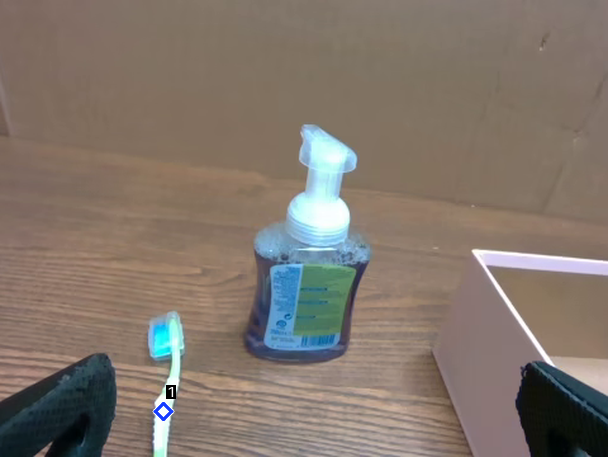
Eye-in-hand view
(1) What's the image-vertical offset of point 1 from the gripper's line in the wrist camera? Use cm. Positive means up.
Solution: -15
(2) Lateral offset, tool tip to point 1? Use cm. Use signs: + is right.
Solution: -10
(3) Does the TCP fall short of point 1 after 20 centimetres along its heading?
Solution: No
